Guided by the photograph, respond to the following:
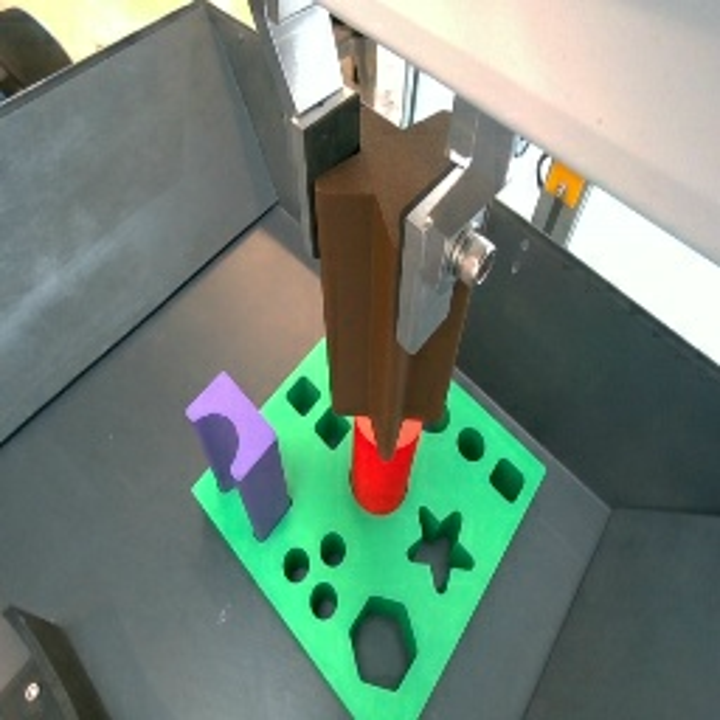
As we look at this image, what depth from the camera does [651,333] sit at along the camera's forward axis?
352 millimetres

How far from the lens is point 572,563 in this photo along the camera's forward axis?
0.41 meters

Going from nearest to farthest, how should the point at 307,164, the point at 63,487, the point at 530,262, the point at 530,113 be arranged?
the point at 530,113 < the point at 307,164 < the point at 530,262 < the point at 63,487

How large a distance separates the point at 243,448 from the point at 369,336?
15.9cm

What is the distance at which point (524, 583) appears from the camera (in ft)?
1.33

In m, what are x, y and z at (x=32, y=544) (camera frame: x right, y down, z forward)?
(-0.302, 0.131, 0.410)

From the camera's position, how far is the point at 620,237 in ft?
1.60

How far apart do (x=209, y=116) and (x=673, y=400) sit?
21.84 inches

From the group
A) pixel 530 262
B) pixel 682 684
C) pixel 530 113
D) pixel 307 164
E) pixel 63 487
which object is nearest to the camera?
pixel 530 113

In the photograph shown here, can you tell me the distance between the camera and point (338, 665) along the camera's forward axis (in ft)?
1.08

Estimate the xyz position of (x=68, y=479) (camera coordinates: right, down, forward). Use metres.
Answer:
(-0.285, 0.091, 0.438)

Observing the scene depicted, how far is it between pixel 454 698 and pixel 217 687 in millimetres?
199

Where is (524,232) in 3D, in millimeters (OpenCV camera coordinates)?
(157, -87, 396)

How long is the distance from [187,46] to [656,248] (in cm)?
57.8

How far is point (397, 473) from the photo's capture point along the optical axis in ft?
1.06

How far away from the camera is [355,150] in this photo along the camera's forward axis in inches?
5.58

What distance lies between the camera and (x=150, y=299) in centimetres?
52.0

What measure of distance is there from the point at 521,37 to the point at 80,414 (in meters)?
0.52

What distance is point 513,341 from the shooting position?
1.456 ft

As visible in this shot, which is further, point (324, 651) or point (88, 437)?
point (88, 437)

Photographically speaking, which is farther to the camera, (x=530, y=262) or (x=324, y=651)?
(x=530, y=262)

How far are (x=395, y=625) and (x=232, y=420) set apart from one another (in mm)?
207
